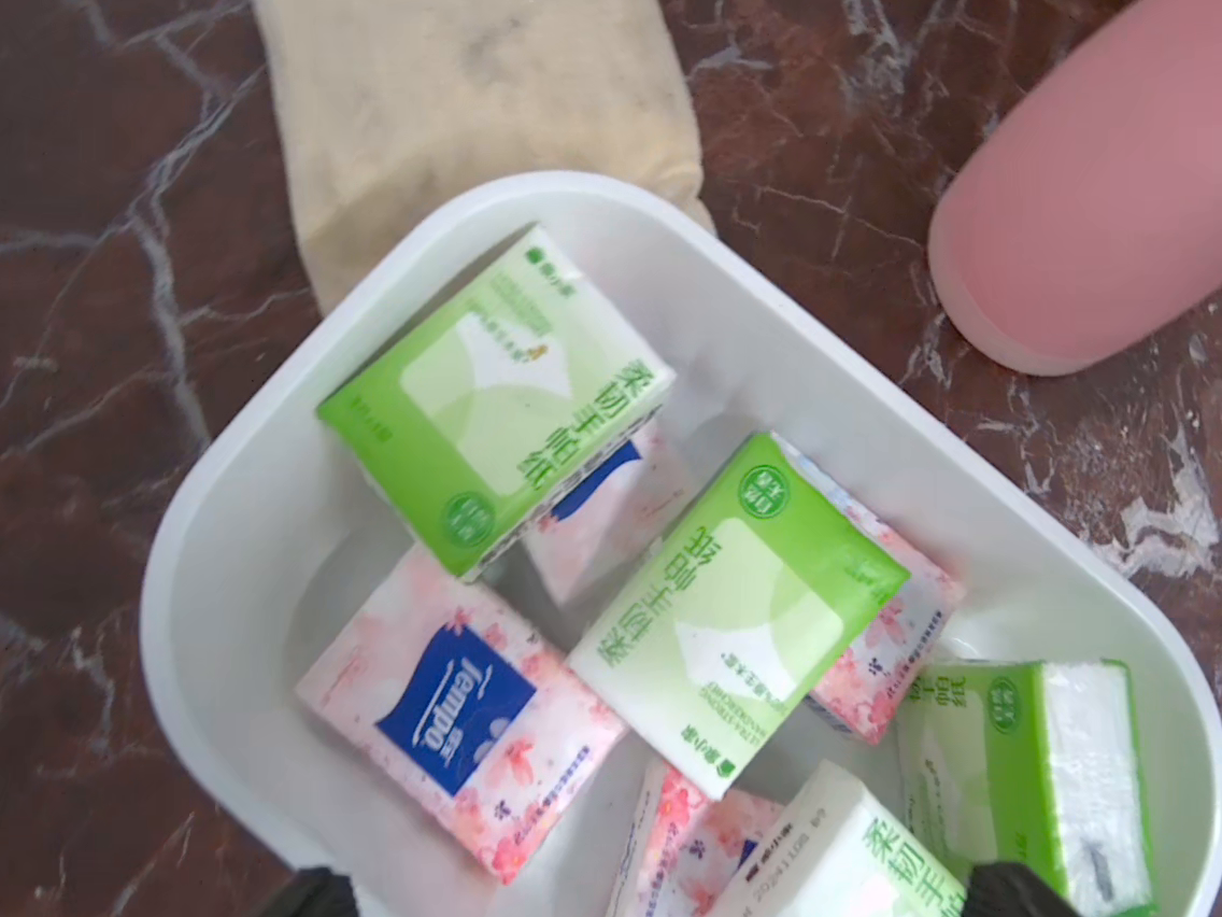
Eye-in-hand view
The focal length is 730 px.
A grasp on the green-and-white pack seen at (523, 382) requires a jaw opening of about 7.1 centimeters.
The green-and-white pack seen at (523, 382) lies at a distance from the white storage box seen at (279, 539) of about 8.1 centimeters.
